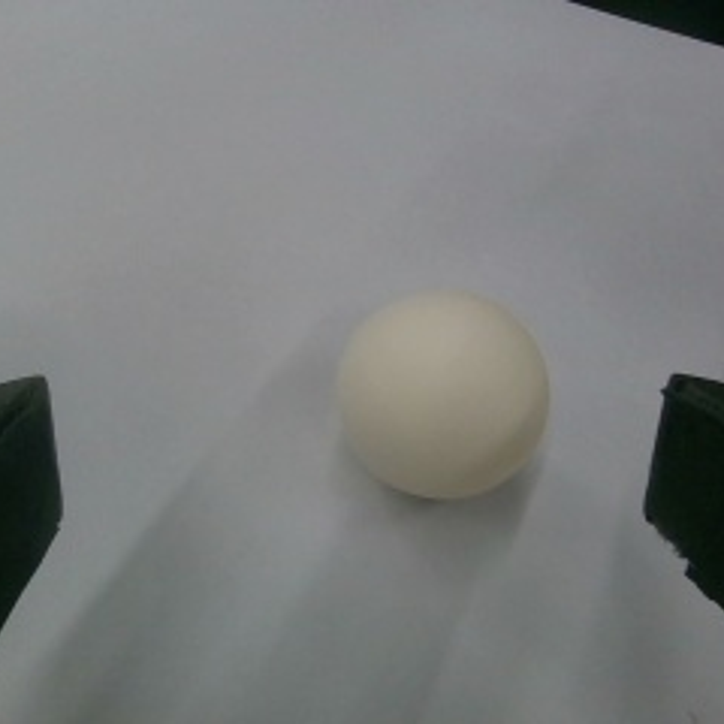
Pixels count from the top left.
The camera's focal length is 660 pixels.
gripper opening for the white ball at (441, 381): 38 millimeters
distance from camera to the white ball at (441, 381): 111 millimeters
